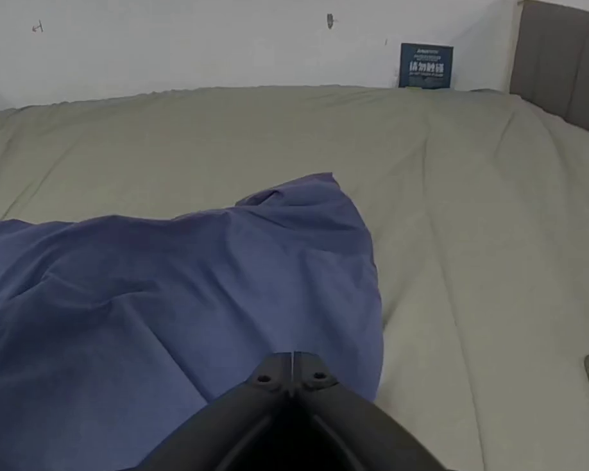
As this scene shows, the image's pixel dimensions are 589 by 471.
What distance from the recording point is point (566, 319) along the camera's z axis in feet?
1.019

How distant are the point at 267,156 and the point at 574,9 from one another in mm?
839

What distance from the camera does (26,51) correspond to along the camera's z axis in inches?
37.00

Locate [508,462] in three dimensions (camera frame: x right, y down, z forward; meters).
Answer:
(0.162, 0.179, 0.215)

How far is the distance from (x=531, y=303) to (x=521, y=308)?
0.62 inches

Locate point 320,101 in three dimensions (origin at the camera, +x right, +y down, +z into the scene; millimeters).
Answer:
(63, -320, 831)

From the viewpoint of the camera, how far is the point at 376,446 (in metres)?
0.067

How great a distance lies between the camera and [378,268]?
384mm

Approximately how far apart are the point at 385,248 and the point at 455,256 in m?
0.083

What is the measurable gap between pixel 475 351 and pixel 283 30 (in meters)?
0.989

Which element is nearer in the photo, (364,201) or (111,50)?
(364,201)

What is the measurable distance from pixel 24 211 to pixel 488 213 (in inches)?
27.04

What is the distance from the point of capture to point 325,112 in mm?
761

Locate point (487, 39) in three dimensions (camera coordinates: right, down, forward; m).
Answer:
(0.624, -0.616, 0.946)

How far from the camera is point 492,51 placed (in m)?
0.968

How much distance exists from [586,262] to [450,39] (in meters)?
0.888

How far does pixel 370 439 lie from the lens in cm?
7.0

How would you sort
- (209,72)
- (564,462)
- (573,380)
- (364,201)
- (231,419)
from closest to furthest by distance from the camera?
(231,419) → (564,462) → (573,380) → (364,201) → (209,72)

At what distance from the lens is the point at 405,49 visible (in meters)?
0.988

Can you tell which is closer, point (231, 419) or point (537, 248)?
point (231, 419)

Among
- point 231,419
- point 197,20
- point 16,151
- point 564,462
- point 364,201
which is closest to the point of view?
point 231,419

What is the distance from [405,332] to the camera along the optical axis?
1.050ft

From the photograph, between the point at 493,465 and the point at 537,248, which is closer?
the point at 493,465
